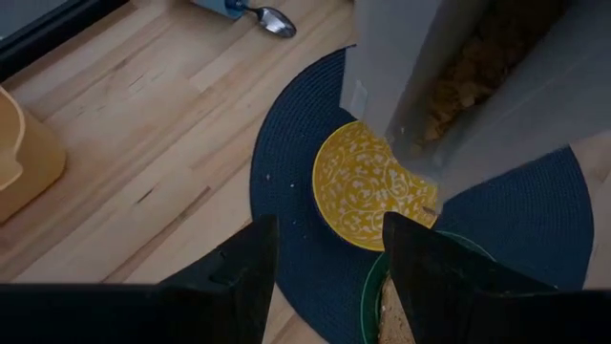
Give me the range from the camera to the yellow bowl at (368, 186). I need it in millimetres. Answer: 298 mm
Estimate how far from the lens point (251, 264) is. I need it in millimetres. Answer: 71 mm
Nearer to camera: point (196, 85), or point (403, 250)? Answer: point (403, 250)
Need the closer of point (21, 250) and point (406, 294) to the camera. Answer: point (406, 294)
